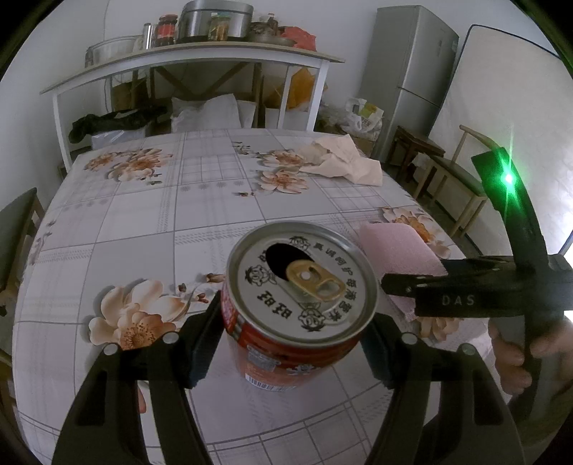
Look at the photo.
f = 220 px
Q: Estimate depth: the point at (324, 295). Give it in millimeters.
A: 80mm.
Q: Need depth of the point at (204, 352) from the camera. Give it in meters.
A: 0.077m.
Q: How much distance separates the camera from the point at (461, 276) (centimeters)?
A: 10.5cm.
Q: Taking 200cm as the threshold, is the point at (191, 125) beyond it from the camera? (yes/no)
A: No.
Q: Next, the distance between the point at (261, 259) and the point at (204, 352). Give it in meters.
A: 0.045m.
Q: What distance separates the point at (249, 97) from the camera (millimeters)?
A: 1243mm.
